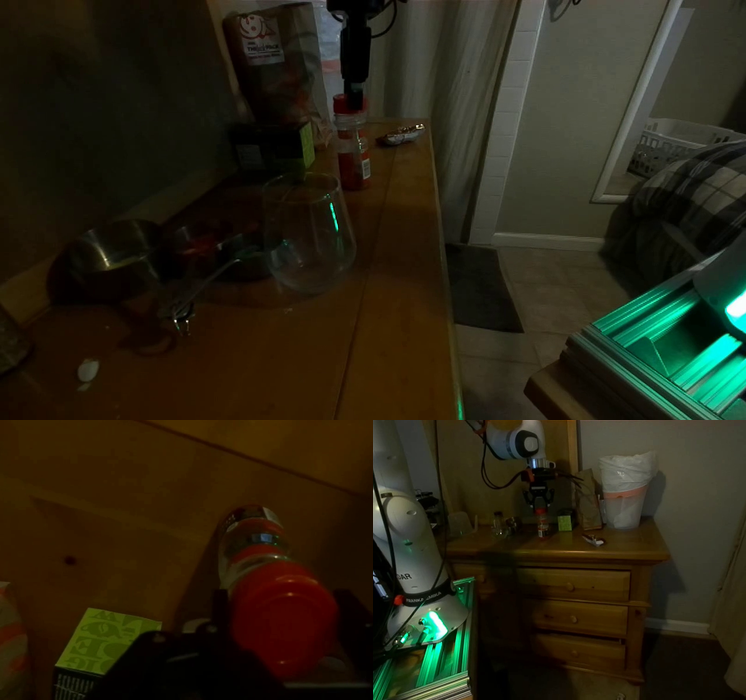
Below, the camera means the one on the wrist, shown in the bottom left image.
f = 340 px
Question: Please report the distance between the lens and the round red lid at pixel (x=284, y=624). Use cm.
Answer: The round red lid at pixel (x=284, y=624) appears at a camera distance of 14.6 cm.

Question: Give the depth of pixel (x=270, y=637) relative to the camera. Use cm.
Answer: From where the picture was taken, pixel (x=270, y=637) is about 14.8 cm away.

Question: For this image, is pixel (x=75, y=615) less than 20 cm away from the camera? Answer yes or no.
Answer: no

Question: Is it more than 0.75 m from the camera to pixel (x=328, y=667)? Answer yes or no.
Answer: no

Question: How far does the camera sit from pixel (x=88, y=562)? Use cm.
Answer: Pixel (x=88, y=562) appears at a camera distance of 30.0 cm.

